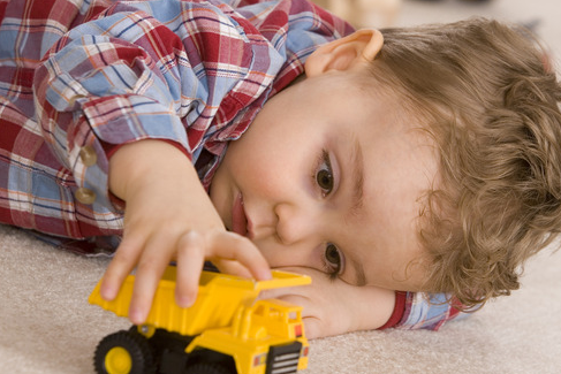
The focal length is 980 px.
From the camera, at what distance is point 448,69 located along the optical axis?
84 cm

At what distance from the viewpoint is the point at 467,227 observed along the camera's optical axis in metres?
0.77

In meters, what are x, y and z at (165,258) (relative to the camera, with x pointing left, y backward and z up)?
(0.07, -0.61, -0.04)

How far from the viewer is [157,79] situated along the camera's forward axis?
0.76 meters

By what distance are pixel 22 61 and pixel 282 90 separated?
244 millimetres

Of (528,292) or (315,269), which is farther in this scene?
(528,292)

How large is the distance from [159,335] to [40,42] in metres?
0.39

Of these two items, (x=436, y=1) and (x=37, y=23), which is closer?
(x=37, y=23)

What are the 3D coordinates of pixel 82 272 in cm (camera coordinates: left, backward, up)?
(16, -82, -7)

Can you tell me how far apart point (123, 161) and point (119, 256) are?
0.30 feet

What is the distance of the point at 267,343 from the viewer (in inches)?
23.5

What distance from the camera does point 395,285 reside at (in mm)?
805

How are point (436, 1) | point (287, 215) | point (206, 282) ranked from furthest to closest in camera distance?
1. point (436, 1)
2. point (287, 215)
3. point (206, 282)

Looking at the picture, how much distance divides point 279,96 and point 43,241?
0.24 m

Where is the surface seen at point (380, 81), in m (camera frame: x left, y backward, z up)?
(-0.09, -0.83, 0.09)

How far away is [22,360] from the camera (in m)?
0.63

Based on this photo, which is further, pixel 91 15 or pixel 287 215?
pixel 91 15

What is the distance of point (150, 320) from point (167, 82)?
0.78 ft

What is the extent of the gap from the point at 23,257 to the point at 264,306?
11.4 inches

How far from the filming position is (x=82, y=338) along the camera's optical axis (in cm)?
69

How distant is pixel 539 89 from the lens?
850mm

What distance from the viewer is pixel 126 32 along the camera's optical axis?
0.79 meters

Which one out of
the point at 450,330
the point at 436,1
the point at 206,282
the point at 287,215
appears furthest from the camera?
the point at 436,1
